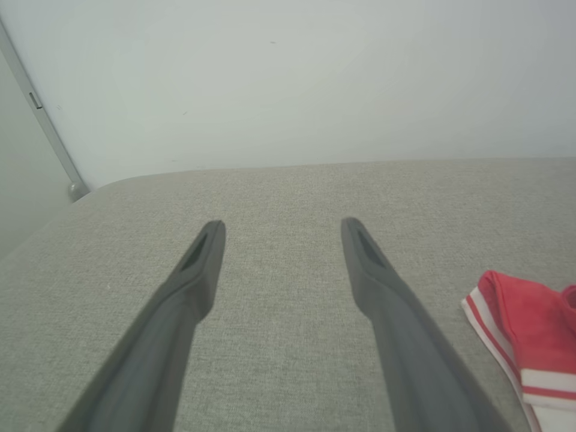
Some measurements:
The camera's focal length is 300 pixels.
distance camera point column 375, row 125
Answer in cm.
Point column 375, row 125 sits about 60.7 cm away.
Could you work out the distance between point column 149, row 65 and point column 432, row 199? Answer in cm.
They're about 61.1 cm apart.
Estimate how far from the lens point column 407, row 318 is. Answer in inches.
Estimated at 2.7 in.
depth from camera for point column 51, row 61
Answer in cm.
The depth is 62.7 cm.
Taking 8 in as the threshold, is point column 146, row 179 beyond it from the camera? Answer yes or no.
Yes.
